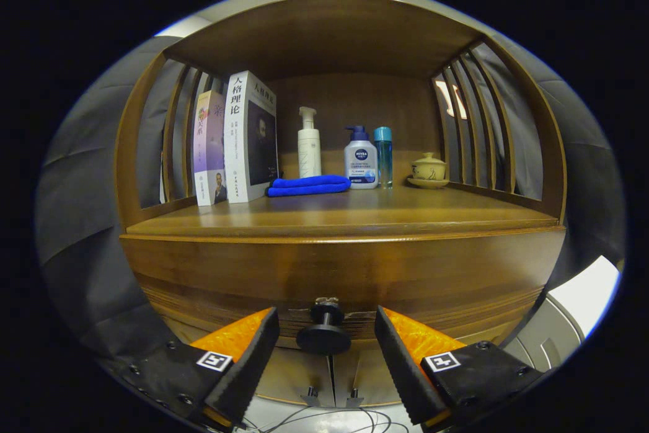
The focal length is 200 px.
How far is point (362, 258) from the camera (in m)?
0.14
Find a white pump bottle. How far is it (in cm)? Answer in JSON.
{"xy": [309, 151], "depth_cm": 34.9}
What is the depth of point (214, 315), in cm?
16.4
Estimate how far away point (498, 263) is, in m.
0.13
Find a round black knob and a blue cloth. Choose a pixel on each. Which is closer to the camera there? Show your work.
Round black knob: at (323, 339), depth ≈ 11.4 cm
Blue cloth: at (323, 183), depth ≈ 31.8 cm
Depths: 11.4 < 31.8
Closer to the camera: round black knob
